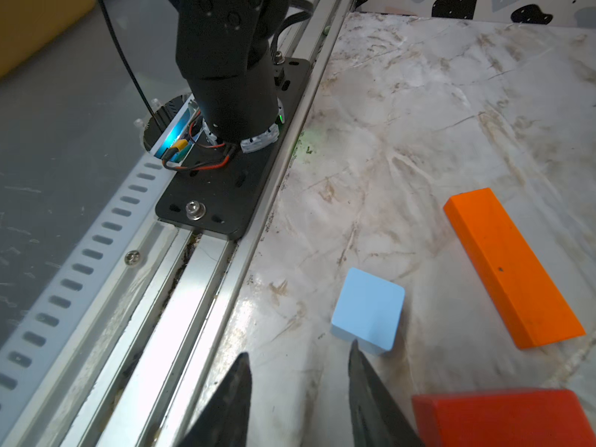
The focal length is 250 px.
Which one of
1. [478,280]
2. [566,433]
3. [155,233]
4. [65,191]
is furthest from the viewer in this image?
[65,191]

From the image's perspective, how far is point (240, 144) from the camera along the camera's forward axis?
8.00 inches

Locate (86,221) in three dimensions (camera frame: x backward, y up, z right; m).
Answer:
(-0.194, 0.002, -0.162)

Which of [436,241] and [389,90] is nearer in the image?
[436,241]

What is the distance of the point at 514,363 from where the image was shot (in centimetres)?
13.3

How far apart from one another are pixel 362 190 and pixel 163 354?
0.166 m

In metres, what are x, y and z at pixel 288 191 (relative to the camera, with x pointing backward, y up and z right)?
(-0.197, 0.024, -0.007)

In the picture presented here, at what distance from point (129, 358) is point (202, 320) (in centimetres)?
4.4

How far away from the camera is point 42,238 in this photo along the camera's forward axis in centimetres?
19.0

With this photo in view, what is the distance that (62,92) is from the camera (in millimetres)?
279

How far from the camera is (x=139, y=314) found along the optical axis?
0.525 feet

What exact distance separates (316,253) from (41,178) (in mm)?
245

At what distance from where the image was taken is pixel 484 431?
10.0 cm

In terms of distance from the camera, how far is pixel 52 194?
0.210 metres

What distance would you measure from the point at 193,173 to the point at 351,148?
0.132 m

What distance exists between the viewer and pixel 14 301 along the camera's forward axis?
0.550ft

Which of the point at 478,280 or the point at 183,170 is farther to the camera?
the point at 183,170
